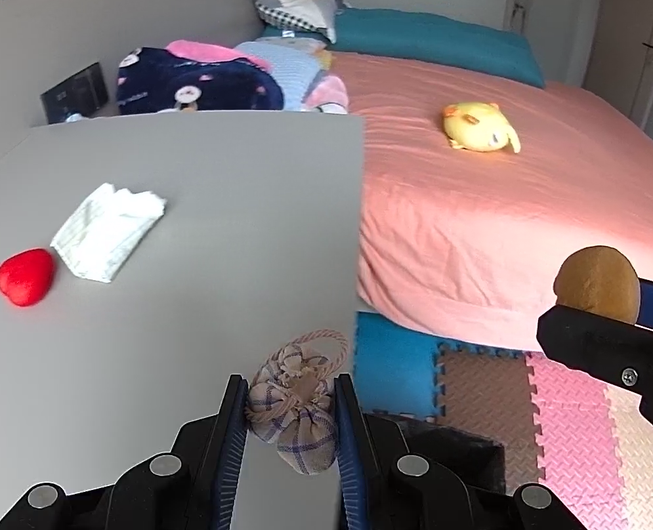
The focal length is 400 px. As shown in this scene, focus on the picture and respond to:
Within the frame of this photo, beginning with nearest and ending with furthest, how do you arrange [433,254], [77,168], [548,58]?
[77,168] → [433,254] → [548,58]

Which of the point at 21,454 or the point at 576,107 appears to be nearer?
the point at 21,454

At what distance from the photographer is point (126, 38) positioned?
67.8cm

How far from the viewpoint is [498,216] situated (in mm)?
843

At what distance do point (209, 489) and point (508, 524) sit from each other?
0.202ft

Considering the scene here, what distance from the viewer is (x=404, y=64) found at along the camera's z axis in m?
1.642

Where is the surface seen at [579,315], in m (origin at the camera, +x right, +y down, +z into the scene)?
(0.078, 0.014, 0.106)

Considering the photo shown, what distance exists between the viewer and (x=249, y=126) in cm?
41.6

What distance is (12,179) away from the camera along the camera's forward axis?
352mm

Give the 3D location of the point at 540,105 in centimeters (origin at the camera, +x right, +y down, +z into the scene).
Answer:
(91.1, -68.7, 144.8)

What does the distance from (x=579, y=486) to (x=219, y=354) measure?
1.069 metres

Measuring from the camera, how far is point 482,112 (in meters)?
0.996

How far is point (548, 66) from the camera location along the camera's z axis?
3.383m

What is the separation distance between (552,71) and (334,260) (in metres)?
4.444

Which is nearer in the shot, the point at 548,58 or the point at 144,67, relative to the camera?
the point at 144,67

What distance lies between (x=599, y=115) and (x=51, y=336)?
2.130 m

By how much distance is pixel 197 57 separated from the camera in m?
0.667
